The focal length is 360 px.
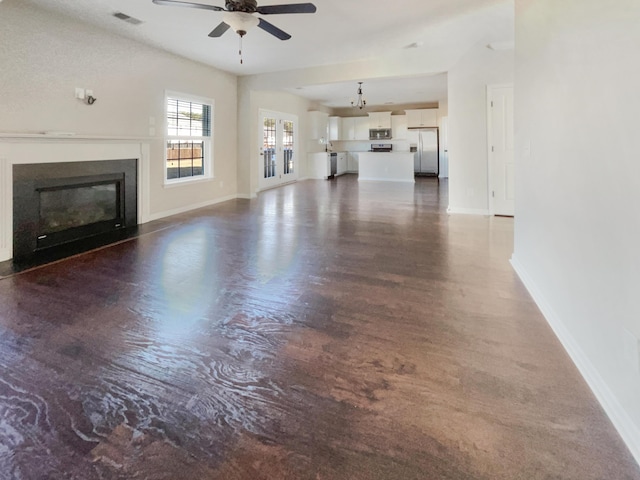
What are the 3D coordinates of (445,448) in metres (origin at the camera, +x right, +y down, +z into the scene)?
(0.45, 0.74, 1.30)

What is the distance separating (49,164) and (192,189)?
8.87 ft

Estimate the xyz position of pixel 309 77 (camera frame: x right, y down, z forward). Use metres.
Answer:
(-0.19, -2.98, 6.68)

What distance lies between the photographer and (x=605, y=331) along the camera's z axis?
1555mm

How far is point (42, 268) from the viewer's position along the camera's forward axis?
11.0 feet

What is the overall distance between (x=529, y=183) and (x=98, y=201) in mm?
4890

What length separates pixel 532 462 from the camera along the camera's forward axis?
1228mm

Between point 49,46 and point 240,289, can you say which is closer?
point 240,289

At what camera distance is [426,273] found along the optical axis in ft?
10.5

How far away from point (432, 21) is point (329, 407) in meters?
4.60

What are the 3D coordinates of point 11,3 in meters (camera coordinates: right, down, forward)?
(-3.05, -2.34, 3.61)

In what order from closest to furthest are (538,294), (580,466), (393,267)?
(580,466)
(538,294)
(393,267)

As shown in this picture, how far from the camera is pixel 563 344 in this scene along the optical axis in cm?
199

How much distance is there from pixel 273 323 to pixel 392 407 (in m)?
0.99

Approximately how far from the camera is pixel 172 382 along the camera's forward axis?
1.68m

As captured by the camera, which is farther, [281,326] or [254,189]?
[254,189]

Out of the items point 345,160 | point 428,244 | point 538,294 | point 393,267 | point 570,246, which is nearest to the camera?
point 570,246

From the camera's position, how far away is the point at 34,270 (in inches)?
130

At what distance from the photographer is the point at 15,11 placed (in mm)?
3631

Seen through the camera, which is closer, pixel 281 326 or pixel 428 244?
pixel 281 326

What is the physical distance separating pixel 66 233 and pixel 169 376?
138 inches

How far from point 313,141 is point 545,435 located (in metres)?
11.9

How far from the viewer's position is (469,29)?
15.4 feet
